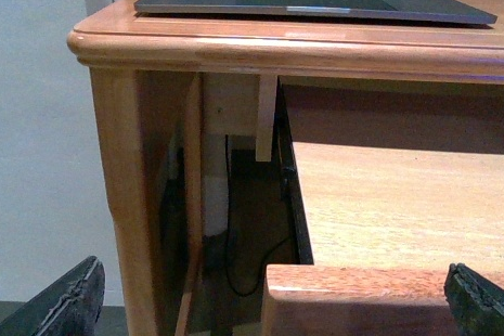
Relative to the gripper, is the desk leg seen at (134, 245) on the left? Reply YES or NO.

YES

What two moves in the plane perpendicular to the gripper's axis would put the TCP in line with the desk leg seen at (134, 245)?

left 107 millimeters, down 191 millimeters

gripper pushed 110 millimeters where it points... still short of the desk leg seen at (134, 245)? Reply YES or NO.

YES

